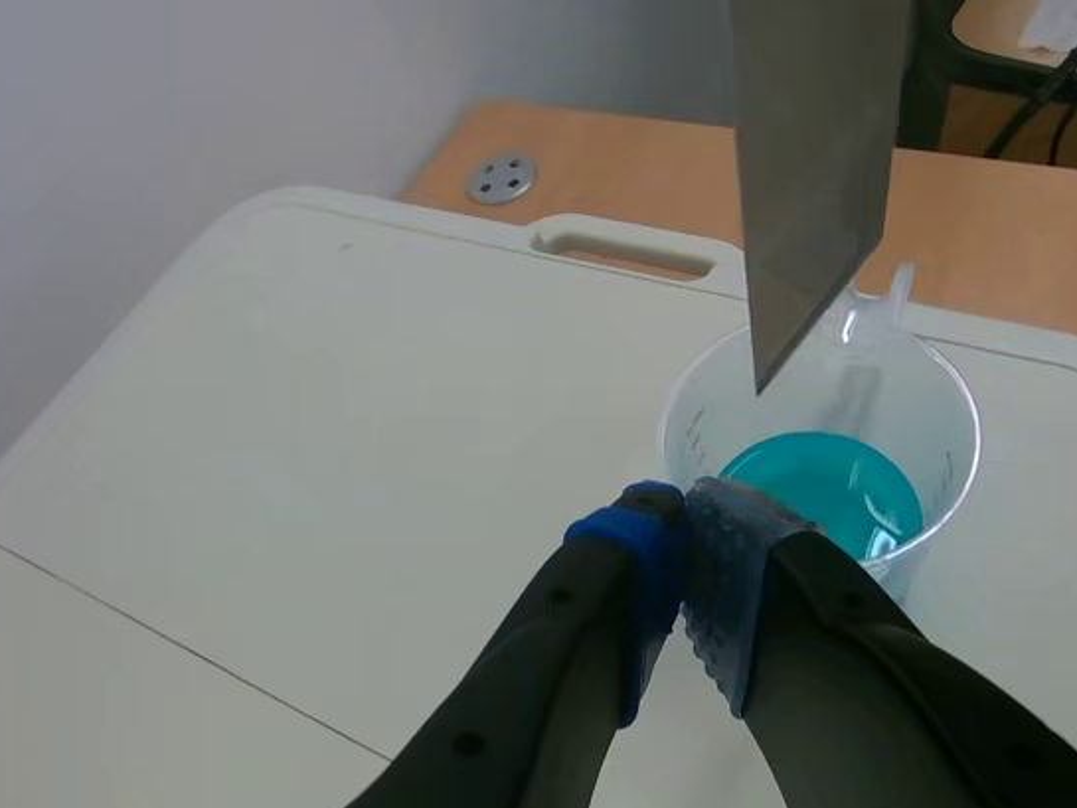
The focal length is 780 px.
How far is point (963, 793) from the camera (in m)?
0.06
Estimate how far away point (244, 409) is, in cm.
40.1
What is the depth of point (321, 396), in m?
0.40
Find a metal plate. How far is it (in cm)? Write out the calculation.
Position in the image: (502, 178)
Edge pixels: (468, 195), (534, 162)
Size in pixels = sqrt((534 - 468)^2 + (195 - 162)^2) = 74 px
Actual size: about 7.9 cm
Distance from the camera = focal length * actual size / size in pixels = 780 * 7.9 / 74 = 83.3 cm
